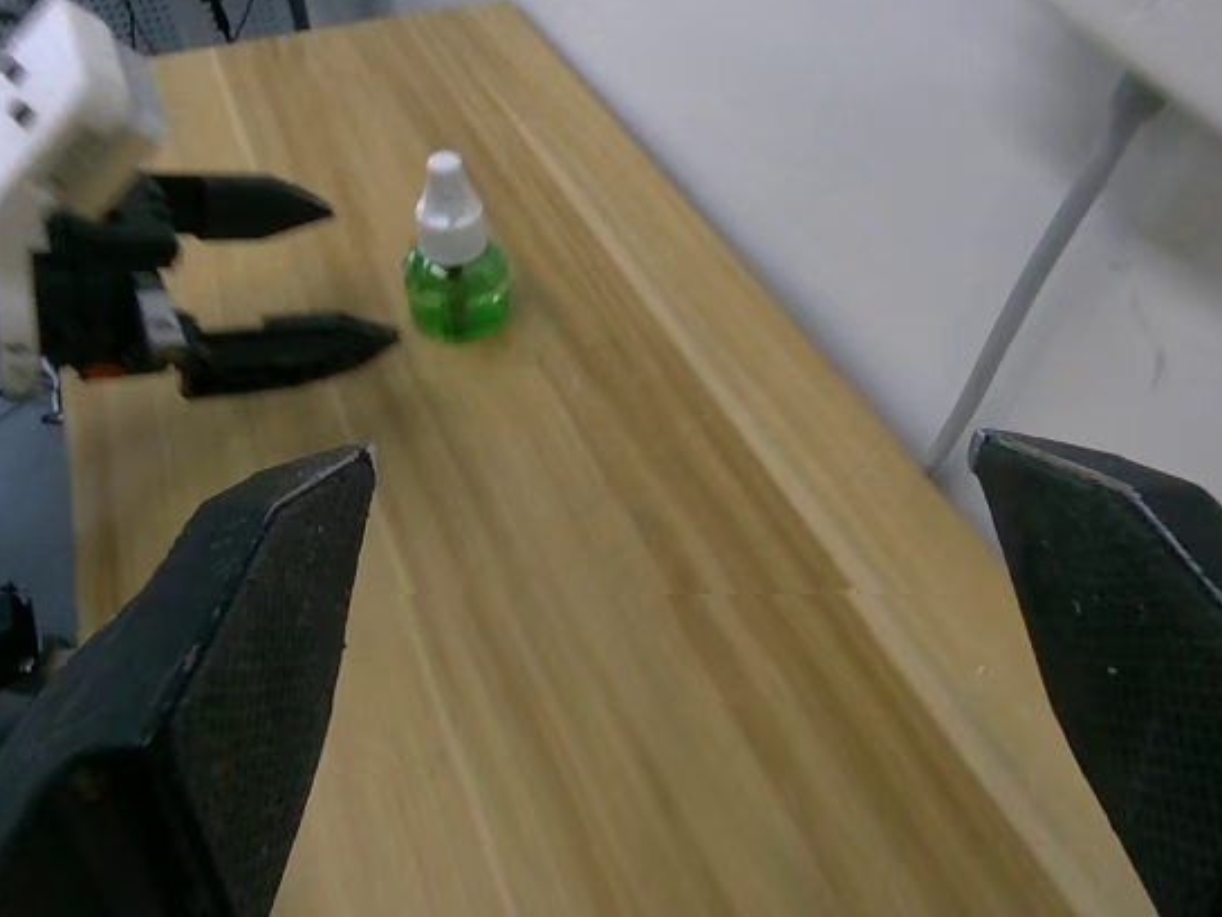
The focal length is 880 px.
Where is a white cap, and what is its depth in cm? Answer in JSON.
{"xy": [454, 234], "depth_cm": 33.9}
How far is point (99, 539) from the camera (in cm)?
29.2
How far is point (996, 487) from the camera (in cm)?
9.8
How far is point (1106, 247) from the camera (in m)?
0.248
